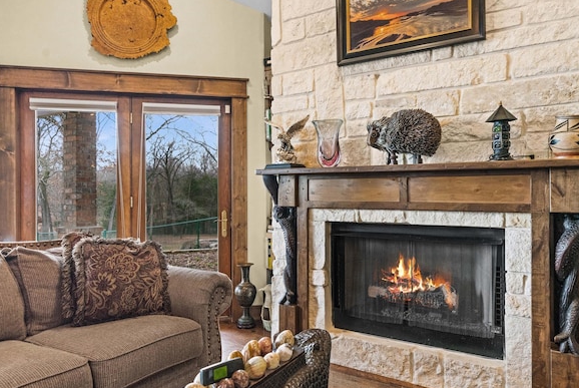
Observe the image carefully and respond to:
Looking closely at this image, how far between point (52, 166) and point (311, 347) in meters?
3.12

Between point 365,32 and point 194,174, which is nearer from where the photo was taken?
point 365,32

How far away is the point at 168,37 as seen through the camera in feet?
13.1

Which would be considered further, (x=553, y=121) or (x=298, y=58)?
(x=298, y=58)

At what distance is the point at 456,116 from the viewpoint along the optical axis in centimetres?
262

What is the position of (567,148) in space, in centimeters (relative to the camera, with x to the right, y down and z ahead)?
(129, -21, 213)

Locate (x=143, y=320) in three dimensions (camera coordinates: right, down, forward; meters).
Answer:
(-0.74, 0.64, 2.31)

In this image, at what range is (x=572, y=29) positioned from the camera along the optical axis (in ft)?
7.51

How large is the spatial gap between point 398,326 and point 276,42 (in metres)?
2.09

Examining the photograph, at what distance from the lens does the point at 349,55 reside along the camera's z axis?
2.94m

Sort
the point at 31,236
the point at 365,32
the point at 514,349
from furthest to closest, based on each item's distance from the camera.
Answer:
the point at 31,236 → the point at 365,32 → the point at 514,349

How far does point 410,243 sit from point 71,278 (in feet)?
6.19

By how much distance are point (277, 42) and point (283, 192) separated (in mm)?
1129

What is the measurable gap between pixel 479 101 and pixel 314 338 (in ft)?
5.39

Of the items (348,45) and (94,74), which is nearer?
(348,45)

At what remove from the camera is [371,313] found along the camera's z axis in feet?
9.47

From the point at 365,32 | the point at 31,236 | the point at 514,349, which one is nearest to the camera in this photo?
the point at 514,349

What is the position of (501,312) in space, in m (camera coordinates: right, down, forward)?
(1.12, 0.62, 2.42)

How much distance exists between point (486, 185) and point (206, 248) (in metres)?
2.68

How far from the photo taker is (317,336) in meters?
1.77

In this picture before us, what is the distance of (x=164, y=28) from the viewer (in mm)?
3939

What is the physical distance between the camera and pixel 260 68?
4197mm

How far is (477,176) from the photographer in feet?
7.63
